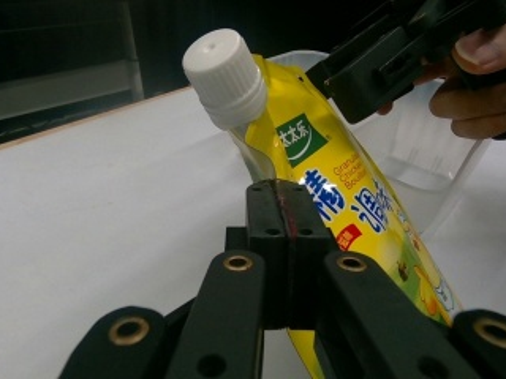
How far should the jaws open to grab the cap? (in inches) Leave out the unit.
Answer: 0.9
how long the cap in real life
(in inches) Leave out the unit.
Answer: 1.5
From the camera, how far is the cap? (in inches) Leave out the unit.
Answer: 4.7
